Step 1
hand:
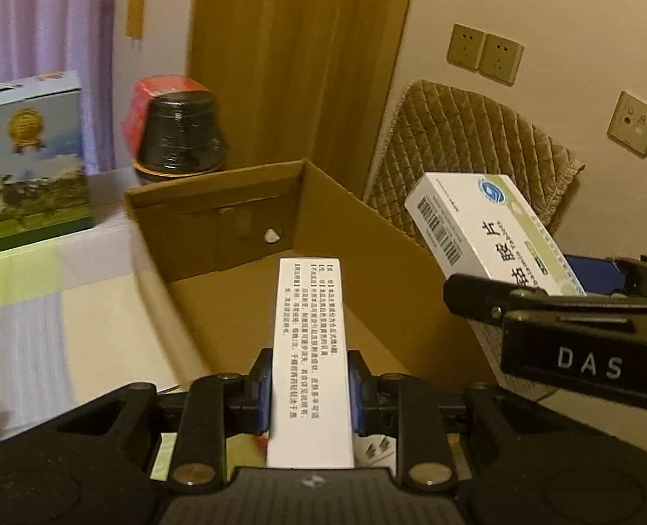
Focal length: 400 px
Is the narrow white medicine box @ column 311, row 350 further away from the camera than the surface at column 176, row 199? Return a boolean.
false
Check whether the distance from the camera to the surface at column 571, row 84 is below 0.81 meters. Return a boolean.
true
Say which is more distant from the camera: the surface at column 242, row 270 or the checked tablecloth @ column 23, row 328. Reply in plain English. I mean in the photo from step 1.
Between the surface at column 242, row 270 and the checked tablecloth @ column 23, row 328, the object deeper in the scene is the surface at column 242, row 270.
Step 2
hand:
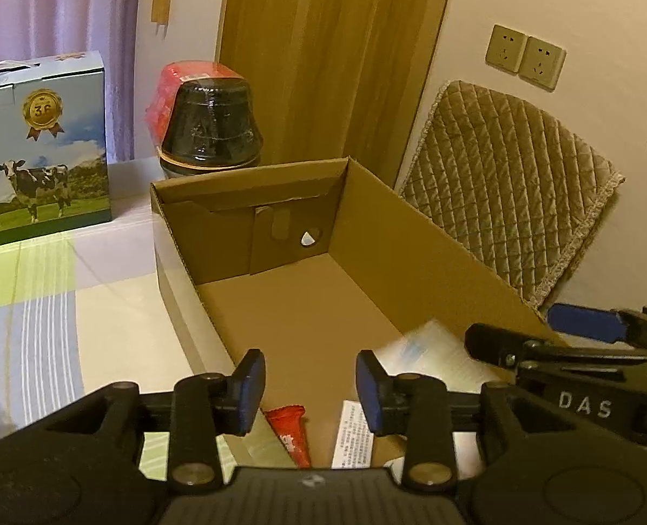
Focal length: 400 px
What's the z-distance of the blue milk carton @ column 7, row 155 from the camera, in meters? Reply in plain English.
Relative to the camera, the blue milk carton @ column 7, row 155 sits at a depth of 0.330 meters.
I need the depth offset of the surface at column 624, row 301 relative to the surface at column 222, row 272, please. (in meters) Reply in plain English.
From the viewpoint, the surface at column 624, row 301 is farther than the surface at column 222, row 272 by approximately 0.179 meters.
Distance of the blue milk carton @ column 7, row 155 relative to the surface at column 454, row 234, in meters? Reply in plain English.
The 3D distance between the surface at column 454, row 234 and the blue milk carton @ column 7, row 155 comes to 0.778 meters.
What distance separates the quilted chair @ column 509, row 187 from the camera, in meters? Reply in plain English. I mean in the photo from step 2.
The distance from the camera to the quilted chair @ column 509, row 187 is 0.686 meters.
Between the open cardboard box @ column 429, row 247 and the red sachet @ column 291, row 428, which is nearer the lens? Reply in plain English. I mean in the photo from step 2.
Of the red sachet @ column 291, row 428 and the open cardboard box @ column 429, row 247, the camera is closer to the red sachet.
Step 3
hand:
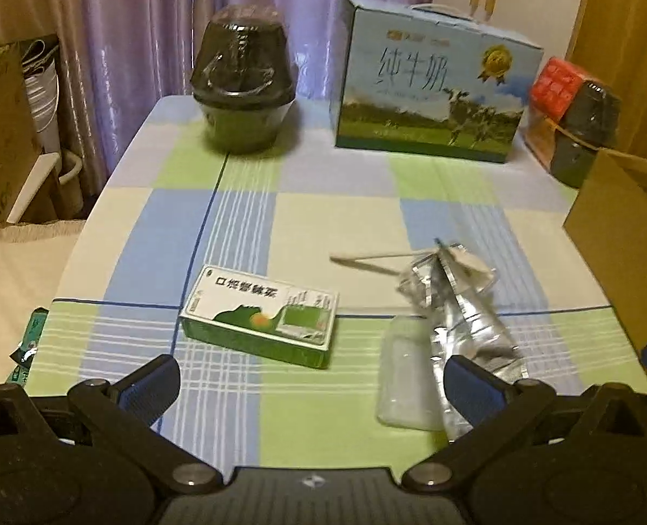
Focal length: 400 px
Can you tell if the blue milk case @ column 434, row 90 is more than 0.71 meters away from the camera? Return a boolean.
false
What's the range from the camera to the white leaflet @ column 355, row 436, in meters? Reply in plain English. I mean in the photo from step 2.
The picture puts the white leaflet @ column 355, row 436 at a depth of 0.309 meters.
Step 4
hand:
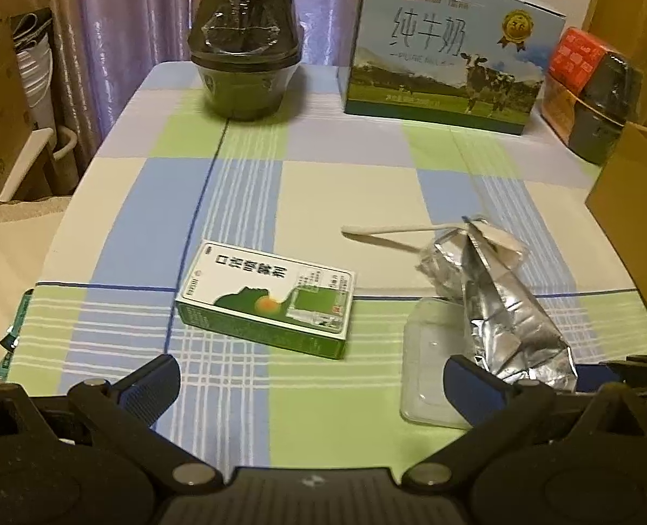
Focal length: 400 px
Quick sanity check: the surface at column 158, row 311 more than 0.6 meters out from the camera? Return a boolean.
false
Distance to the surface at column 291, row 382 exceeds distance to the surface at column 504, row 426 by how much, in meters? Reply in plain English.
The depth of the surface at column 291, row 382 exceeds that of the surface at column 504, row 426 by 0.181 meters.
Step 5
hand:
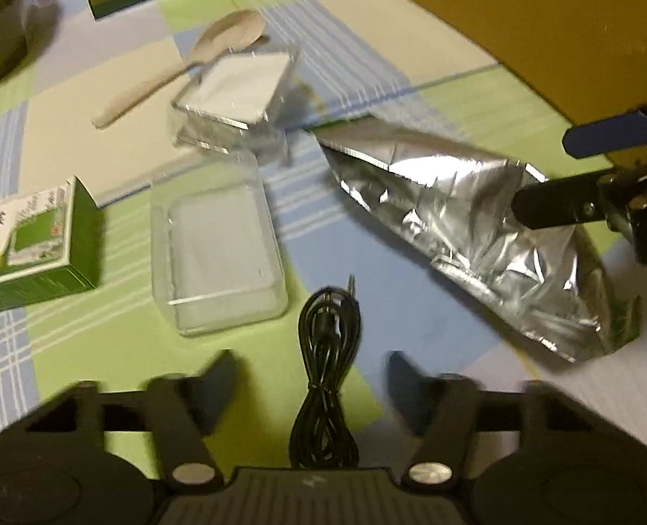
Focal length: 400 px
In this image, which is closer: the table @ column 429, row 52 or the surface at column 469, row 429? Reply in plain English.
Between the surface at column 469, row 429 and the table @ column 429, row 52, the nearer to the camera turns out to be the surface at column 469, row 429.
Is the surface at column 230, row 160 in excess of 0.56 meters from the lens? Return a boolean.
false
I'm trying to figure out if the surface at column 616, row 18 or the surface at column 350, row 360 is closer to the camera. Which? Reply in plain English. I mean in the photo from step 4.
Between the surface at column 616, row 18 and the surface at column 350, row 360, the one more in the foreground is the surface at column 350, row 360.
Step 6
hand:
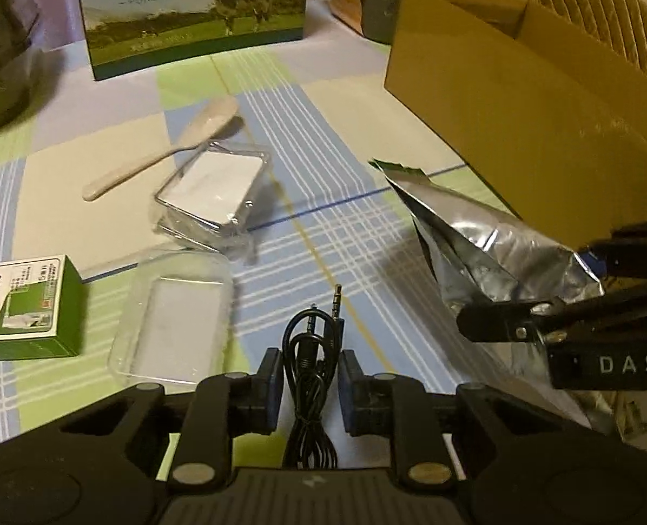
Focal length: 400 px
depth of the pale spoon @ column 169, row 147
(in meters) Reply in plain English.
From the viewpoint of this photo, the pale spoon @ column 169, row 147 is 0.314 meters away.
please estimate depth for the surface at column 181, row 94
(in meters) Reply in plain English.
From the viewpoint of this photo, the surface at column 181, row 94 is 0.372 meters away.
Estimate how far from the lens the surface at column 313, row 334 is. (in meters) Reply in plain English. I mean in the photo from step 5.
The camera sees the surface at column 313, row 334 at a depth of 0.168 meters.
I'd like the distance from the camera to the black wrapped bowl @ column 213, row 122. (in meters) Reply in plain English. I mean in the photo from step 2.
The camera is separated from the black wrapped bowl @ column 213, row 122 by 0.418 meters.
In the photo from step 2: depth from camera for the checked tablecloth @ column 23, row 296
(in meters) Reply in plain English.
Relative to the camera, the checked tablecloth @ column 23, row 296 sits at a depth of 0.341 meters.
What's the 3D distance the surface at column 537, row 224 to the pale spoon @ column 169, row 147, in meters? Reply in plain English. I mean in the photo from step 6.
A string stretched from the surface at column 537, row 224 to the pale spoon @ column 169, row 147 would measure 0.313 meters.
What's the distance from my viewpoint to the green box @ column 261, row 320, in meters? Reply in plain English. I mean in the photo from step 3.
The scene depth at the green box @ column 261, row 320 is 0.294 meters.
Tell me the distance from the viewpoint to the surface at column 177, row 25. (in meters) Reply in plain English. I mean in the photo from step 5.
The surface at column 177, row 25 appears at a camera distance of 0.314 meters.
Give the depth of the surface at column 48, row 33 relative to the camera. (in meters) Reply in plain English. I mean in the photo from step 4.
Seen from the camera, the surface at column 48, row 33 lies at a depth of 0.955 meters.
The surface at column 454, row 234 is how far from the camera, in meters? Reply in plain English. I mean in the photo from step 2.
The surface at column 454, row 234 is at a depth of 0.802 meters.
